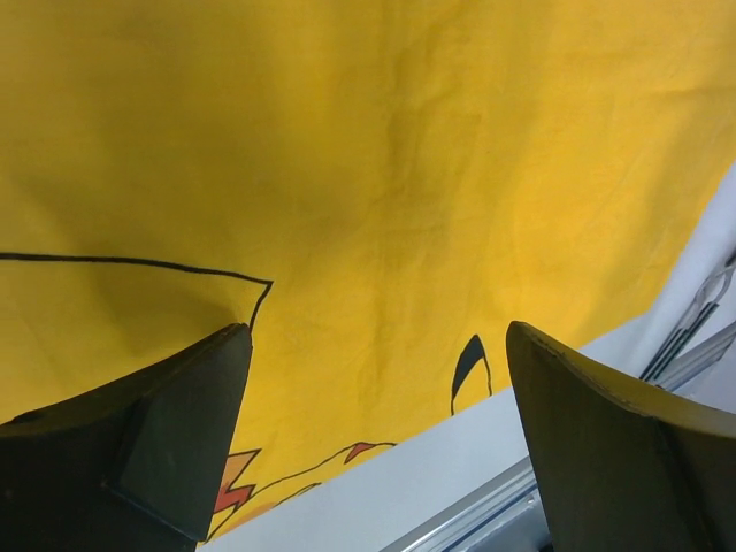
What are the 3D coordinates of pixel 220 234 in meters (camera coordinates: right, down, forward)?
(-0.045, -0.013, 0.132)

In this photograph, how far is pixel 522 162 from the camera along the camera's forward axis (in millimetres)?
186

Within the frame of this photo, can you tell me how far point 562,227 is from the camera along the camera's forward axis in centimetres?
23.2

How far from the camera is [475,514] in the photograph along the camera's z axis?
44.9 centimetres

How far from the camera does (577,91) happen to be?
0.592 ft

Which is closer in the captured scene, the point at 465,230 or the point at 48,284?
the point at 48,284

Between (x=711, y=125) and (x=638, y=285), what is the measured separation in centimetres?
12.4

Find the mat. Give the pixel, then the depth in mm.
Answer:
(369, 150), 143 mm

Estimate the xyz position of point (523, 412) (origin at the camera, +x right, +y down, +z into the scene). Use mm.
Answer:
(44, 40, 132)

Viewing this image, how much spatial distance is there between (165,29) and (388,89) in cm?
6.2

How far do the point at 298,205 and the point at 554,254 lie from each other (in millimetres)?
159

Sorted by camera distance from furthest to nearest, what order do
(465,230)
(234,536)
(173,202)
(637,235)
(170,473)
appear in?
1. (637,235)
2. (234,536)
3. (465,230)
4. (173,202)
5. (170,473)

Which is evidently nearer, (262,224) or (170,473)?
(170,473)

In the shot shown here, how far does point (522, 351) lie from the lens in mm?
133

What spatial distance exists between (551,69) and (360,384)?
0.15 meters

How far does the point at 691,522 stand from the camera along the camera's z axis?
0.06 m

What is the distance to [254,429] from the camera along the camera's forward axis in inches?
7.48

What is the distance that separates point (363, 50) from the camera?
0.12 metres
